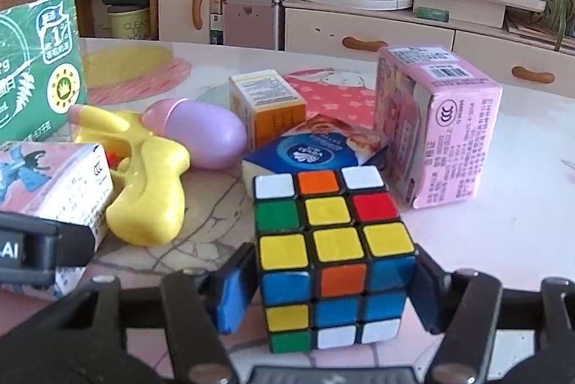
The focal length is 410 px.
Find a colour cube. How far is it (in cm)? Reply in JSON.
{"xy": [336, 249], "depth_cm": 10.8}
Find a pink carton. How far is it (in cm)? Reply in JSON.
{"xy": [435, 104], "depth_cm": 19.6}
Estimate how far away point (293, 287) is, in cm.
10.6
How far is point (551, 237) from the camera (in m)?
0.21
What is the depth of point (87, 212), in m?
0.18
